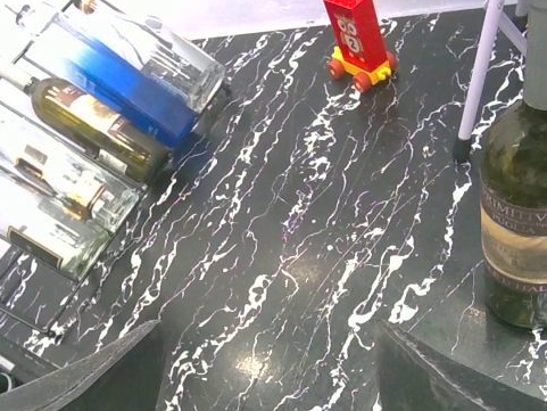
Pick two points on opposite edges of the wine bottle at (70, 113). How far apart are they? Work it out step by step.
Physical size ≈ 7.1 cm
Edge pixels: (58, 132), (85, 92)
Size in pixels = √((85 − 58)² + (132 − 92)²) = 48 px
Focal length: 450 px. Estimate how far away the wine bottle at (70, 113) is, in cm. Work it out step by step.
Depth = focal length × physical size / size in pixels = 450 × 7.1 / 48 = 66.6 cm
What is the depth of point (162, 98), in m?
0.70
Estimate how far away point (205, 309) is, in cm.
54.3
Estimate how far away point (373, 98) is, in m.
0.63
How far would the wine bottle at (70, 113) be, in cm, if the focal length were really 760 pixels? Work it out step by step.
Depth = focal length × physical size / size in pixels = 760 × 7.1 / 48 = 112.4 cm
